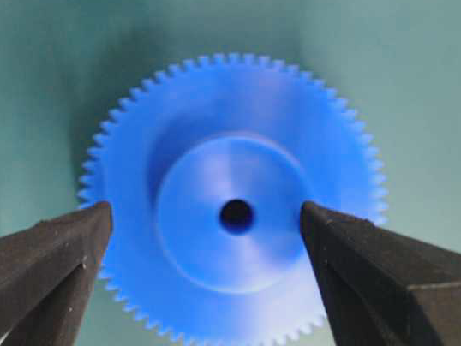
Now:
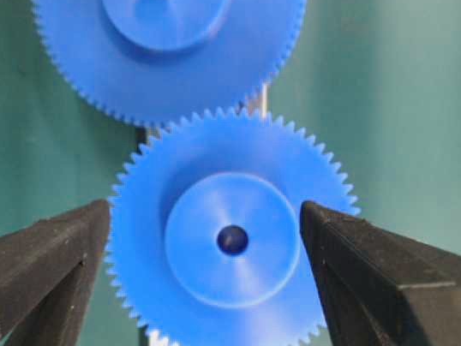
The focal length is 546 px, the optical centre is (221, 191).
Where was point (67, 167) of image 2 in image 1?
out of view
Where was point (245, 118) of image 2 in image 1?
moved
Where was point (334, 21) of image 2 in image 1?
out of view
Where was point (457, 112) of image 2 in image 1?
out of view
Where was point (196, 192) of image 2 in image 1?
moved
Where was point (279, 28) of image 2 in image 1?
out of view
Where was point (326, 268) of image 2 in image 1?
on the gripper
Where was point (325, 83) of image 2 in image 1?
out of view
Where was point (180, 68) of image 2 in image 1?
out of view
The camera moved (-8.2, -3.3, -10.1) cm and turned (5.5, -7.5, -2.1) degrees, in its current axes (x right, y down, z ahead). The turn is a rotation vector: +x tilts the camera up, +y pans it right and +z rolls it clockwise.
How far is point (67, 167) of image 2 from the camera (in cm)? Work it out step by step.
Match in image 1: out of view, so can't triangulate
Depth ≈ 29.6 cm
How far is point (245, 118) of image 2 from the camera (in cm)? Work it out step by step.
Match in image 1: it moved, so can't triangulate
Depth ≈ 21.5 cm
